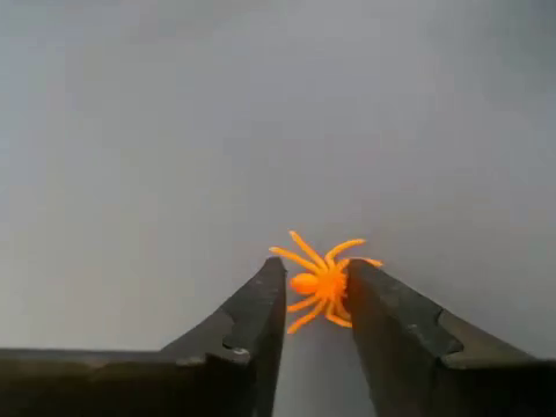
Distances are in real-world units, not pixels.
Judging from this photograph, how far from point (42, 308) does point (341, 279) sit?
122 mm

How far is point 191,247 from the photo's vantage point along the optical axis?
134mm

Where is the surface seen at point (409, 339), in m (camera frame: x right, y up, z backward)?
(0.022, -0.022, -0.064)

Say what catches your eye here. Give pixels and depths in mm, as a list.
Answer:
- orange spider (321, 284): 112 mm

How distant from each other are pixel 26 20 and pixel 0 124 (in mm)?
79

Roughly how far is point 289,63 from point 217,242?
0.249 feet

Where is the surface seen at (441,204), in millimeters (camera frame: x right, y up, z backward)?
(47, 1, -109)

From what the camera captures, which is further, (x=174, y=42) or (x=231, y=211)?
(x=174, y=42)

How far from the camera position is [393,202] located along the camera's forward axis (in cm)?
11.4

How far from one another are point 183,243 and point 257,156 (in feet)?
0.136

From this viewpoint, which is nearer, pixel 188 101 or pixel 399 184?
pixel 399 184

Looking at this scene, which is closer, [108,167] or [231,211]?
[231,211]

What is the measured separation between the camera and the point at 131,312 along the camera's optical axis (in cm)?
13.3

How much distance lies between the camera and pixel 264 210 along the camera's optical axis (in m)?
0.129

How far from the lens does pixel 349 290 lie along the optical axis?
3.86 inches

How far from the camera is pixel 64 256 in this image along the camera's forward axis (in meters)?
0.154

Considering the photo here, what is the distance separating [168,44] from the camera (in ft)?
0.585

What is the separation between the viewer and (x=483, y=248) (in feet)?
0.332
